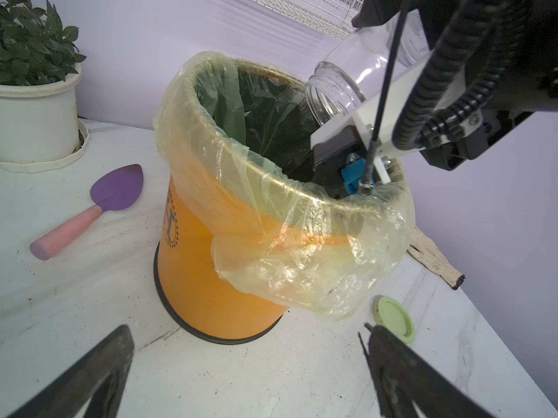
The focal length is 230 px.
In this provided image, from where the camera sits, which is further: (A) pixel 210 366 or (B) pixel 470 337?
(B) pixel 470 337

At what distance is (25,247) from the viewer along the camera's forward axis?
0.276 meters

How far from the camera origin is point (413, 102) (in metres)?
0.100

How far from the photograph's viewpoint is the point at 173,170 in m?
0.194

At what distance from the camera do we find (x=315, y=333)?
392 mm

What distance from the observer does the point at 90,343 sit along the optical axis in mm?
252

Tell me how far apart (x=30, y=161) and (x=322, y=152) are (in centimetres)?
45.2

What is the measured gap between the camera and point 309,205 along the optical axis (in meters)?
0.151

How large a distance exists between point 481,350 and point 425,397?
0.647 m

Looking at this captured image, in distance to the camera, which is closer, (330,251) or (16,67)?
(330,251)

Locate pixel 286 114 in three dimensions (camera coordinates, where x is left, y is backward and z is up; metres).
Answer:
(-0.009, -0.323, 0.121)

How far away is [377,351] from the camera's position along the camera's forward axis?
97mm

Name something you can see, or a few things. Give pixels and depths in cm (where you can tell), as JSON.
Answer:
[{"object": "lid", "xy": [393, 317], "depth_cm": 48.3}, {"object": "jar", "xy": [342, 84]}]

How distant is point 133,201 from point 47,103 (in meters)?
0.169

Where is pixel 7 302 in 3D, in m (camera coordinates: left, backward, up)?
(0.311, -0.238, -0.100)

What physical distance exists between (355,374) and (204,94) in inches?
16.57

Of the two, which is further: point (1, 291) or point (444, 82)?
point (1, 291)

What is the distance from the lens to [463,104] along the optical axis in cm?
12.3
